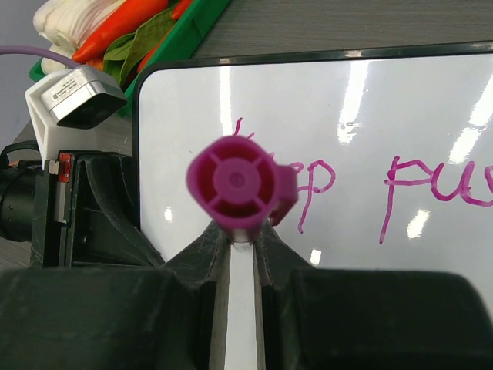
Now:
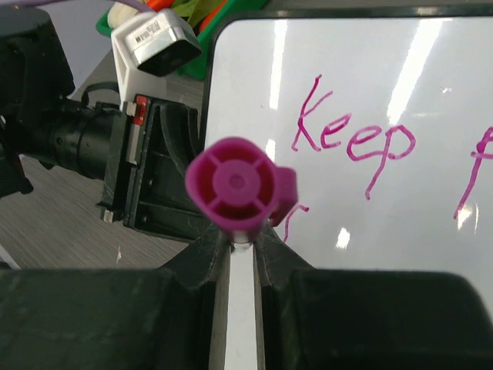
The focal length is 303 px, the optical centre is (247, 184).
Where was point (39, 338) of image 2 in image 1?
on the gripper
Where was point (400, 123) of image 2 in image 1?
[319, 158]
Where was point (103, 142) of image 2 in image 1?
[28, 204]
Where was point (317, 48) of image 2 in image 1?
[236, 93]
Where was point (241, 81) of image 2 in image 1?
[168, 128]
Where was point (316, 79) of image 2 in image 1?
[238, 121]
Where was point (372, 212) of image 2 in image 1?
[307, 245]
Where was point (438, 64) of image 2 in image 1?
[343, 102]
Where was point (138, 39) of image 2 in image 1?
[55, 96]
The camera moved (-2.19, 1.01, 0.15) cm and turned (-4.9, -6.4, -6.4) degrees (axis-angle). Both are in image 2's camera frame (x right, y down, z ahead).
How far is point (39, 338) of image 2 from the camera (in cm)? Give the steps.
Match in image 1: it moves with the camera, so can't triangulate
Estimated depth ≈ 3.0 cm
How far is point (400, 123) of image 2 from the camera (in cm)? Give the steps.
Match in image 1: (319, 158)
Lens distortion: small
Without the rotation = (319, 158) rotated by (4.9, 6.4, 6.4) degrees = (361, 141)
Parallax in x = 361 − 400 = -39 px
Pixels from centre = 361 − 247 = 114 px
Depth = (focal length × move right − pixels from centre × move ahead) / parallax = (303 × (-2.19) − 114 × 0.15) / (-39) = (-663.57 − 17.1) / (-39) = -680.67 / (-39) = 17.5 cm
